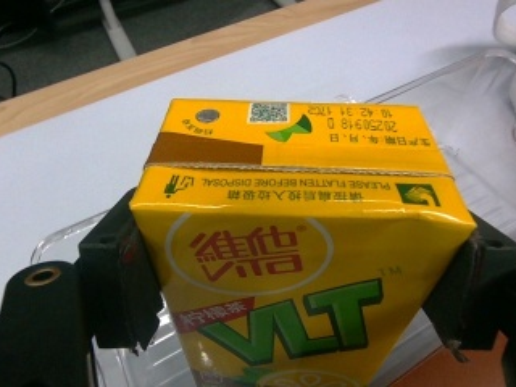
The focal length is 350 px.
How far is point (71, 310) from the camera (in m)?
0.06
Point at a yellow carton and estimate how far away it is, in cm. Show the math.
Pixel: (303, 218)
Edges: (146, 241), (457, 248)
Size in pixels = sqrt((457 - 146)^2 + (248 - 241)^2) = 311 px
Actual size: about 6.6 cm
Depth = focal length * actual size / size in pixels = 350 * 6.6 / 311 = 7.4 cm
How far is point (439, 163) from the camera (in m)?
0.08
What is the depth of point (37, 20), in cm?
142.7
